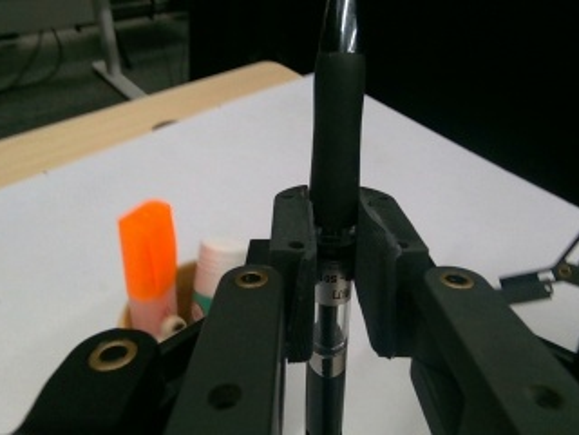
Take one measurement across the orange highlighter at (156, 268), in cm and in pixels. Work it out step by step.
Physical size ≈ 2.2 cm
Edges: (124, 273), (176, 266)
Size in pixels = √((176 - 124)² + (273 - 266)²) = 52 px
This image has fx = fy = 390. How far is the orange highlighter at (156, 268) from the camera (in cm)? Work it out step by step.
Distance = focal length · physical size / size in pixels = 390 · 2.2 / 52 = 16.5 cm
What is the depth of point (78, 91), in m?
1.56
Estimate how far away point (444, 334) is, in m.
0.06
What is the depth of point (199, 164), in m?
0.39
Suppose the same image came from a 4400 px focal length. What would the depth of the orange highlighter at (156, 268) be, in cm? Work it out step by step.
Distance = focal length · physical size / size in pixels = 4400 · 2.2 / 52 = 186.2 cm
